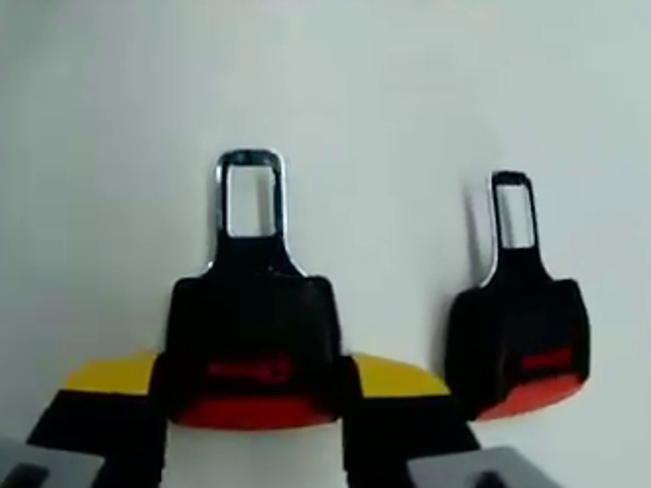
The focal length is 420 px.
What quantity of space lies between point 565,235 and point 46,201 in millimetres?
206

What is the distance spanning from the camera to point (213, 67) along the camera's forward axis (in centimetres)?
14.6

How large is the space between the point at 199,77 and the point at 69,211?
0.232 feet

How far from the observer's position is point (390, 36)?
162 millimetres

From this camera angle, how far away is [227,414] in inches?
4.23

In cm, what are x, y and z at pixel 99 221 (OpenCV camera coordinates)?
(-7.7, -0.6, 12.8)

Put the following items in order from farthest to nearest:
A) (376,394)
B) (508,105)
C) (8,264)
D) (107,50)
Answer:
1. (508,105)
2. (107,50)
3. (8,264)
4. (376,394)

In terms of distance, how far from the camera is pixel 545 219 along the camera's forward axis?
6.16 inches

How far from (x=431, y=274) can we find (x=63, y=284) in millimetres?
127

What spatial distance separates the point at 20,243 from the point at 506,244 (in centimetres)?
18.0

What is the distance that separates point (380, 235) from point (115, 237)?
3.58 inches

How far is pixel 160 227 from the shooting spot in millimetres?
132

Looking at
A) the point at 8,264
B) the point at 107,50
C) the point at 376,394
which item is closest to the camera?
the point at 376,394

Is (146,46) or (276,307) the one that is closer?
(276,307)

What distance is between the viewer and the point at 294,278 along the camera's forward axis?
0.126 meters

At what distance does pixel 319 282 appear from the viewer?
127 mm

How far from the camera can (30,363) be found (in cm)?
11.5

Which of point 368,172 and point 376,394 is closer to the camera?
point 376,394

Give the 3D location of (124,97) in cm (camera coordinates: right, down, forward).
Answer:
(-7.5, -5.5, 13.8)

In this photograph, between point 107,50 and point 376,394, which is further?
point 107,50

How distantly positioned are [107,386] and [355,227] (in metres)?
0.093

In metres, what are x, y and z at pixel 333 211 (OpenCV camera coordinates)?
(0.003, -0.011, 0.142)

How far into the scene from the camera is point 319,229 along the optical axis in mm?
141
